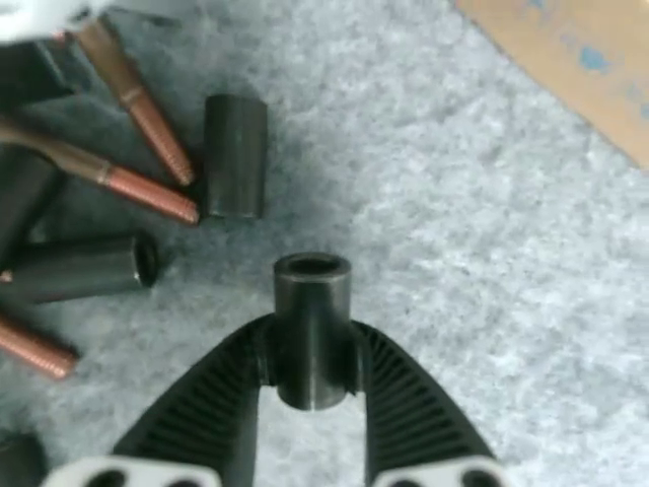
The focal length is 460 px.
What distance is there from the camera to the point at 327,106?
0.461 ft

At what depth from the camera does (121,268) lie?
0.127 m

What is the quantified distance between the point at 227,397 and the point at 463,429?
1.83 inches

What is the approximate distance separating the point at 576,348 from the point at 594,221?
0.041m

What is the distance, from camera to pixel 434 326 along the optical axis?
0.143 m

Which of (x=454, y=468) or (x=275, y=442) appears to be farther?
(x=275, y=442)

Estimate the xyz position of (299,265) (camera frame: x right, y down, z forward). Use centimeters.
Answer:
(-0.9, 0.5, 11.1)

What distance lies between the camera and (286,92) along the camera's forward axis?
0.140m

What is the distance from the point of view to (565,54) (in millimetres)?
125

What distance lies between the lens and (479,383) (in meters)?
0.144

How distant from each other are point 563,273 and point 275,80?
4.26 inches

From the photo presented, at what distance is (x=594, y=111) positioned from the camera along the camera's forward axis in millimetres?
136

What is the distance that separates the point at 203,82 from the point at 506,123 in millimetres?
94

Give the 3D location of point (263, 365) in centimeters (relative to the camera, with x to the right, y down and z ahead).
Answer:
(-1.7, 2.9, 10.8)

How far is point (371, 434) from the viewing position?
0.283 ft

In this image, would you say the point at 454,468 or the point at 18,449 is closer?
the point at 454,468

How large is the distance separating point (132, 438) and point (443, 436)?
55mm

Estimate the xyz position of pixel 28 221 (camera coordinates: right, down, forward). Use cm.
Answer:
(-8.6, -0.6, 12.8)

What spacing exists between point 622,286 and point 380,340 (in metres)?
0.087

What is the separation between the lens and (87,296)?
131mm

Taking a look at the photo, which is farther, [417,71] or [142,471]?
[417,71]
